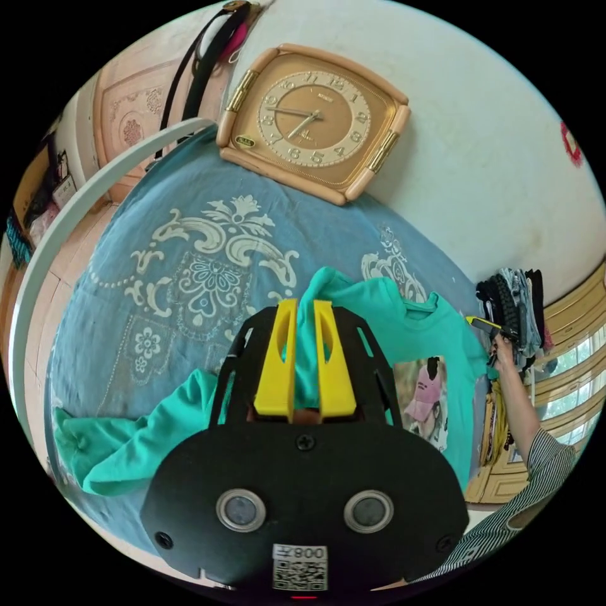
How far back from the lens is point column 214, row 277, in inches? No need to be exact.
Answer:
Its depth is about 10 in.
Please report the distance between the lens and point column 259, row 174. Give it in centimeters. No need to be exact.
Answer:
Somewhere near 38 cm.
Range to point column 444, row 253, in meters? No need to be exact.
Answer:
0.68 m or so.
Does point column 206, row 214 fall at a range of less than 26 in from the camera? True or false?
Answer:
true
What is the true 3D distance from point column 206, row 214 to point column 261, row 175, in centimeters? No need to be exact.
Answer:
Close to 21 cm.
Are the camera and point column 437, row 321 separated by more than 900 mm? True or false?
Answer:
false
